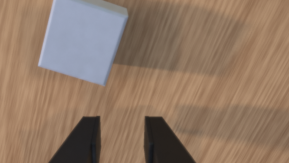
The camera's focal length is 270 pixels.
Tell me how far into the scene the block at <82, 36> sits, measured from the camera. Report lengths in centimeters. 9.8 centimeters
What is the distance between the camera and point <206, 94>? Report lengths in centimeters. 14.8 centimeters
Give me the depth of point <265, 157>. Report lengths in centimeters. 16.6 centimeters
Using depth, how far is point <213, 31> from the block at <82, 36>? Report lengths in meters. 0.069 meters
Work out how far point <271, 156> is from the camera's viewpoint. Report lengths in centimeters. 16.6 centimeters
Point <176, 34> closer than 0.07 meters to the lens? no
